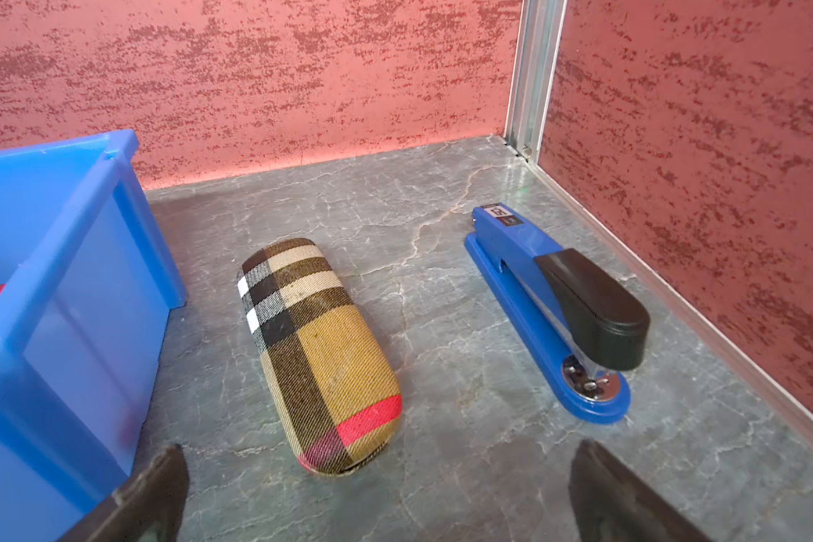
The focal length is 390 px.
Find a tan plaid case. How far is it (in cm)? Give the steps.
Position in the image: (330, 376)
Endpoints: (265, 375), (372, 334)
Apparent span = √((372 − 265)² + (375 − 334)²) = 115 px
Physical span ≈ 5.9 cm
Depth = focal length × physical span ÷ apparent span = 390 × 5.9 ÷ 115 = 20.0 cm
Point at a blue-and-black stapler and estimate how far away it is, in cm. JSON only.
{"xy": [582, 323], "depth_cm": 19.1}
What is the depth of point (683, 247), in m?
0.32
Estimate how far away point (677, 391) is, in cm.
21.2
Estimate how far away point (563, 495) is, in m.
0.18
